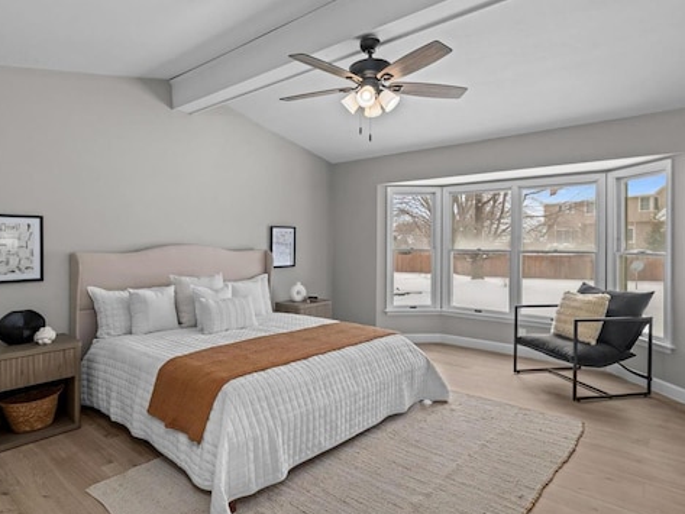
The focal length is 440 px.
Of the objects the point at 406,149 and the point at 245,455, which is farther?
the point at 406,149

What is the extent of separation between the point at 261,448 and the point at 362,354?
1.05 metres

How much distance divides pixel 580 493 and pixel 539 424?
2.86 ft

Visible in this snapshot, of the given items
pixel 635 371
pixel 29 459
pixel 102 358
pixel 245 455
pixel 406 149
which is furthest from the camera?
pixel 406 149

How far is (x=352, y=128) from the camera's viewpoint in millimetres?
4971

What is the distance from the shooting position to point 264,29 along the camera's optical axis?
3.06m

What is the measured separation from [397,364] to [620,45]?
106 inches

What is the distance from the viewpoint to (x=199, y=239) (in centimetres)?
453

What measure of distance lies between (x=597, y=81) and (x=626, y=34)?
25.7 inches

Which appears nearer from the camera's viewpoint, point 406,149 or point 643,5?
point 643,5

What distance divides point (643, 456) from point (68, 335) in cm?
418

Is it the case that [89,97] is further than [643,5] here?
Yes

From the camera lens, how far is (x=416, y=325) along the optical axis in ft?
19.3

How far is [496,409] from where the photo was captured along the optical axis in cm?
363

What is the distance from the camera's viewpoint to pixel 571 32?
2955 millimetres

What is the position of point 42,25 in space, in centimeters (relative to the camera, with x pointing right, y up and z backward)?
(-191, 147, -273)

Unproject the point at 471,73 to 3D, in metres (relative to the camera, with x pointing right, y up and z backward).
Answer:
(1.02, 1.47, -3.57)

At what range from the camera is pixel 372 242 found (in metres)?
5.79

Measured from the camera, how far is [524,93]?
386 cm

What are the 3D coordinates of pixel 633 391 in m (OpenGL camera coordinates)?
(2.63, -1.22, -4.15)

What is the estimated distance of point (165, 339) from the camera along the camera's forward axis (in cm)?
329

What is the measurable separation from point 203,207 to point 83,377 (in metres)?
1.93

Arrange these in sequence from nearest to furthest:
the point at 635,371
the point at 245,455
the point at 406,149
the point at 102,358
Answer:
the point at 245,455
the point at 102,358
the point at 635,371
the point at 406,149
